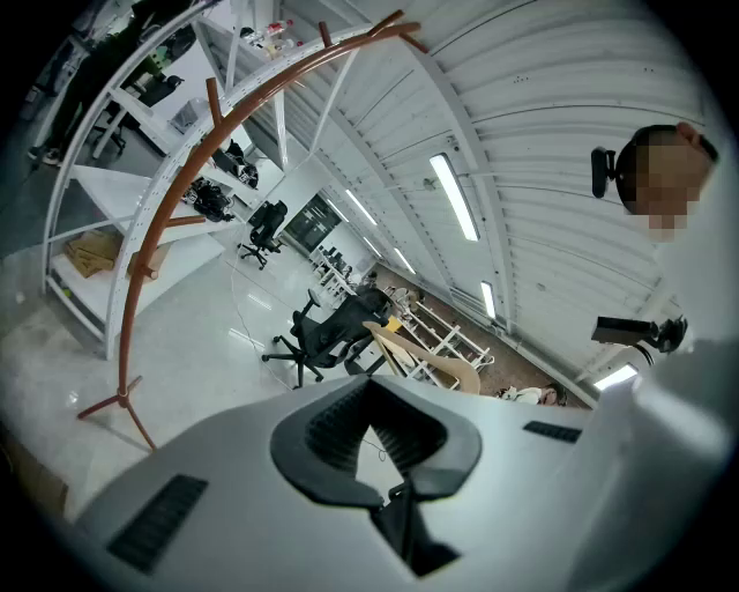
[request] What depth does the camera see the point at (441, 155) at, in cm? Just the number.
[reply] 135.8
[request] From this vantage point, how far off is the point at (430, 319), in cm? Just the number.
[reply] 450.0
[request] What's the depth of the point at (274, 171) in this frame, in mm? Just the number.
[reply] 3965
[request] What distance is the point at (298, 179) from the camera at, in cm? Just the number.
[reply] 404.2
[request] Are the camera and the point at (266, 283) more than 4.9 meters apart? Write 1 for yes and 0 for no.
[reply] 0
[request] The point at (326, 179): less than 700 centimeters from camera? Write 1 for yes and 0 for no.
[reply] 1
